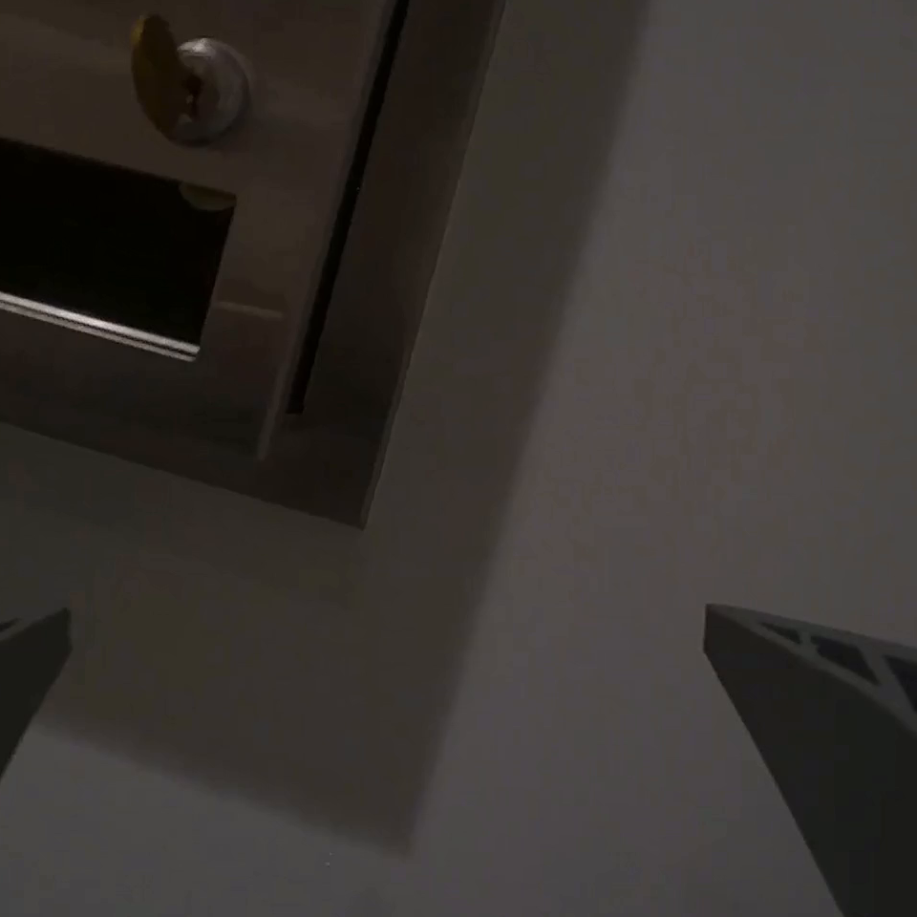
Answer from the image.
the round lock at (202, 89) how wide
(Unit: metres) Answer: Somewhere near 0.027 m.
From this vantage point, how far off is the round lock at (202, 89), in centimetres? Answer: Estimated at 19.9 cm.
